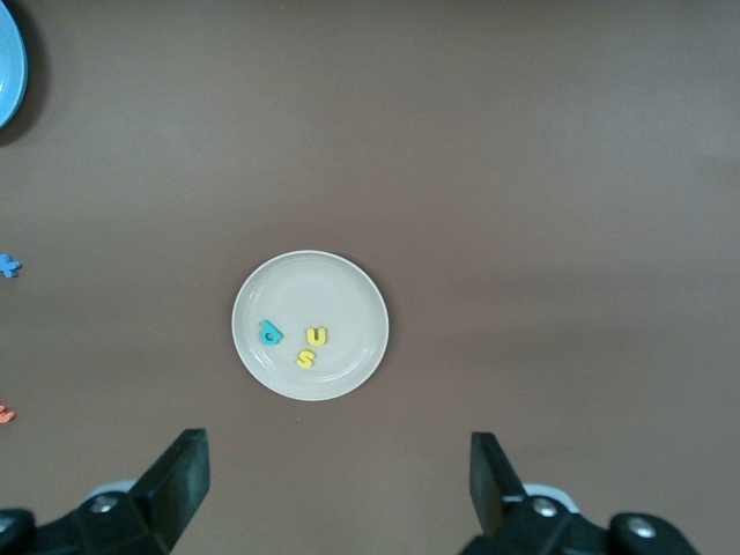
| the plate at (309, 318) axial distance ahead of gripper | 16.5 inches |
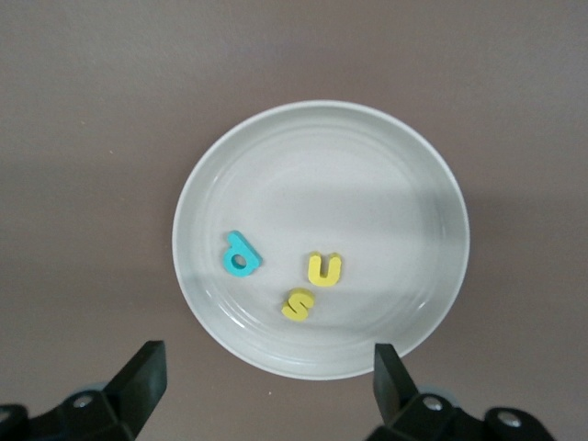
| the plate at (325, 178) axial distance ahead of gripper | 3.5 inches |
